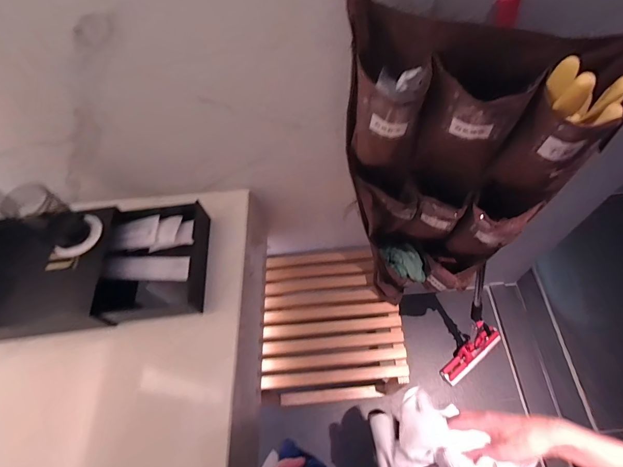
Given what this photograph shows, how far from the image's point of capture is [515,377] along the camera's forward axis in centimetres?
121.3

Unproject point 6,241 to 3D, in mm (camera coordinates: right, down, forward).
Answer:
(-633, 18, 778)

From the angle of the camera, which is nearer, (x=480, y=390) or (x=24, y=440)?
(x=24, y=440)

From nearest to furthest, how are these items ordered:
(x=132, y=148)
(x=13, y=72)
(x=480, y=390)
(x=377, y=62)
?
(x=377, y=62), (x=13, y=72), (x=132, y=148), (x=480, y=390)

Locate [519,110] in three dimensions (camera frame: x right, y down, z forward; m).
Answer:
(0.259, -0.152, 0.400)

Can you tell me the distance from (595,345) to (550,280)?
11.33 inches

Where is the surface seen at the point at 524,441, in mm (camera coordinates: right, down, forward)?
(258, 251, 384)

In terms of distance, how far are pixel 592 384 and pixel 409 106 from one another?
54.21 inches

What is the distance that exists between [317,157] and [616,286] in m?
1.321

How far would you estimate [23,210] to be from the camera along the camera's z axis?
62.4 centimetres

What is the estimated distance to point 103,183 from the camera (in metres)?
0.785

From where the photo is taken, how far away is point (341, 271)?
103.7 cm

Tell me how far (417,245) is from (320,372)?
0.439m

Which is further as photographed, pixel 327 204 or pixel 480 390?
pixel 480 390

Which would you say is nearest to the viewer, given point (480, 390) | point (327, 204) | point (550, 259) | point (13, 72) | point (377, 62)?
point (377, 62)

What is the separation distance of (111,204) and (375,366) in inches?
29.19

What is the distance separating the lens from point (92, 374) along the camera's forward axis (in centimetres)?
92.8

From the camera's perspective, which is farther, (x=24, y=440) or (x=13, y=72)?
(x=24, y=440)

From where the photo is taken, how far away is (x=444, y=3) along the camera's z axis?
464 millimetres

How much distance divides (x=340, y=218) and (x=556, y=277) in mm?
1074

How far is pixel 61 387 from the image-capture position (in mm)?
835

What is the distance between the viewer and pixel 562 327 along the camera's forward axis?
4.196ft

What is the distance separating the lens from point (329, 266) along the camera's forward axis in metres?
1.040
